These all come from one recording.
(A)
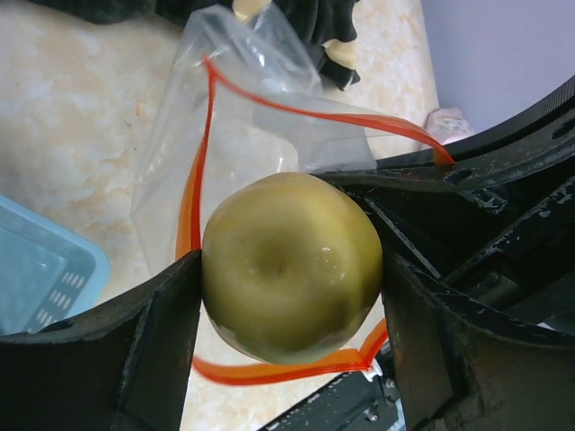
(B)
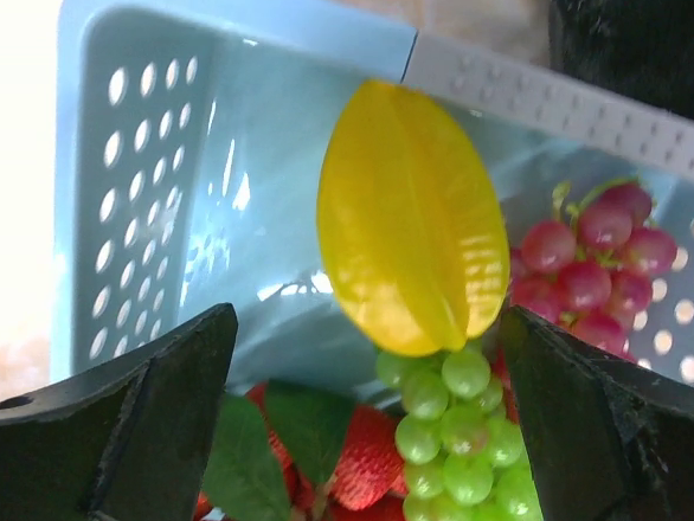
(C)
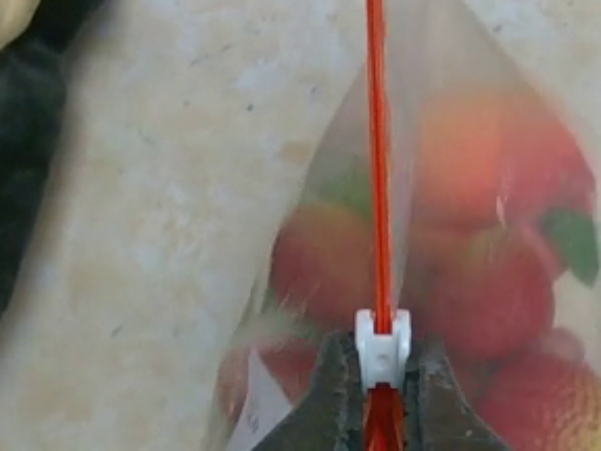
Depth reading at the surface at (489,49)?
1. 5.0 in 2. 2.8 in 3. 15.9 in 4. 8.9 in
3

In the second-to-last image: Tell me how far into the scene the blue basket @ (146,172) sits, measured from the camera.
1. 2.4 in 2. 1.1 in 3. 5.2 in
3

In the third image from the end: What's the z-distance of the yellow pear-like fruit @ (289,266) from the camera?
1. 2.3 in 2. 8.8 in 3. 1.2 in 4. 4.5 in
4

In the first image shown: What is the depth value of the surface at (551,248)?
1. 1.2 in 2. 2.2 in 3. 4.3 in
3

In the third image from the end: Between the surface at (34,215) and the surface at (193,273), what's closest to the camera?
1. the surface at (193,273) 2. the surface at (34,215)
1

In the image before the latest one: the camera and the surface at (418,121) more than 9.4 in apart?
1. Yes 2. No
2

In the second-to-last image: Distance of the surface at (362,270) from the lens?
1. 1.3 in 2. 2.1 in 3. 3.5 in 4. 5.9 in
4

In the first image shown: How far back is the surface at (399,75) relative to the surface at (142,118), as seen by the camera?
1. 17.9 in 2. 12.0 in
2

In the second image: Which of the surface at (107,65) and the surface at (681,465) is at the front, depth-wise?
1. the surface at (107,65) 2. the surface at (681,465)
2

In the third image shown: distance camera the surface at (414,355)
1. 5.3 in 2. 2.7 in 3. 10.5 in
1

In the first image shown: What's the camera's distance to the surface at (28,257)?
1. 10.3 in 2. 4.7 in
1

